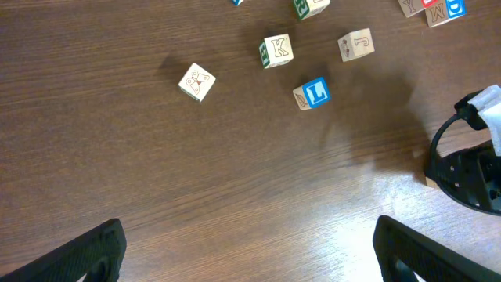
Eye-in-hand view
(1) What's the camera depth reading for the pale tan block at (355,43)?
Solution: The camera is separated from the pale tan block at (355,43) by 31.8 centimeters.
(2) The gripper needs to line up with the pale tan block at (355,43); what side-to-side move does that take?
Solution: The TCP must translate sideways to align with the pale tan block at (355,43), by 13.2 centimeters to the right.
(3) Up or down, and how much, to bring the fingers in line with the pale tan block at (355,43) in the wrist camera picture?
Solution: In the end effector's frame, the pale tan block at (355,43)'s up/down displacement from the approach line is 4.3 centimeters up.
